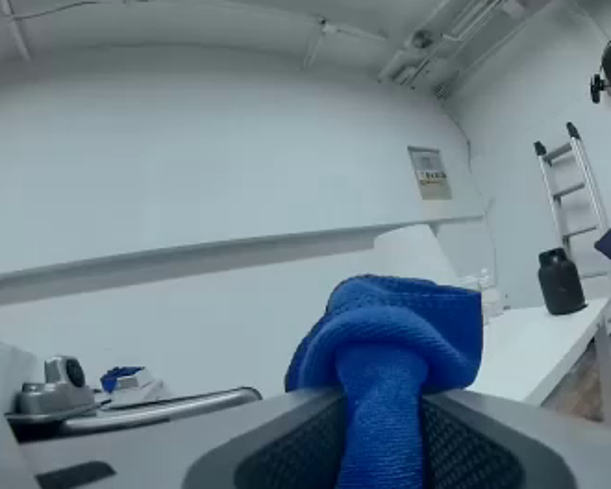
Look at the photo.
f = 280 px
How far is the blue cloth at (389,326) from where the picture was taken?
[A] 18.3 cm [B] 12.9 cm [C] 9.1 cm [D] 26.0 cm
[C]
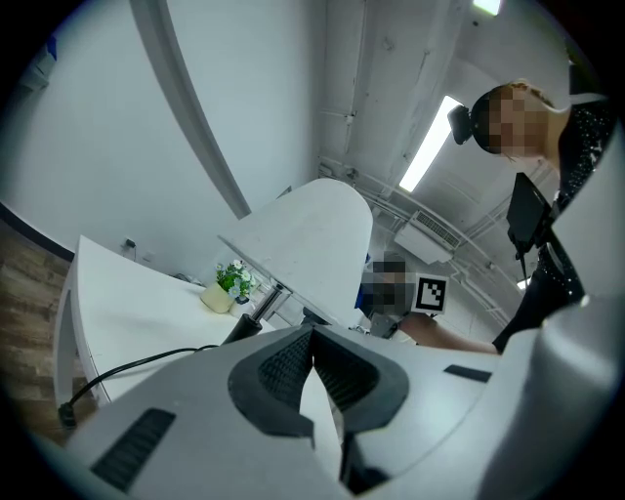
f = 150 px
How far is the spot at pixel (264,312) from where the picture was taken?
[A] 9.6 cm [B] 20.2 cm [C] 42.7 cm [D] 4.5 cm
[B]
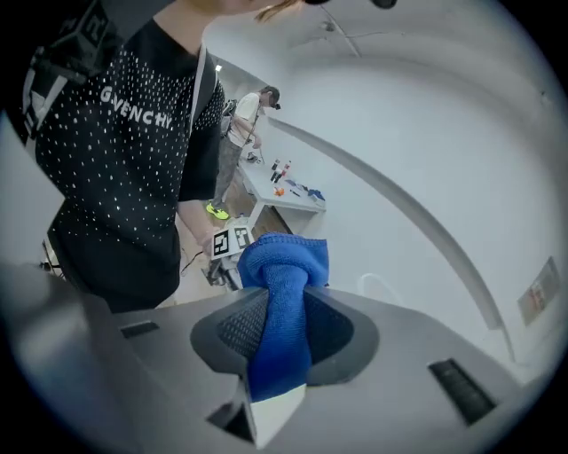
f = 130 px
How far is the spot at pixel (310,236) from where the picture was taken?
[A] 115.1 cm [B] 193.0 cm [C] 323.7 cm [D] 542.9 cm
[B]
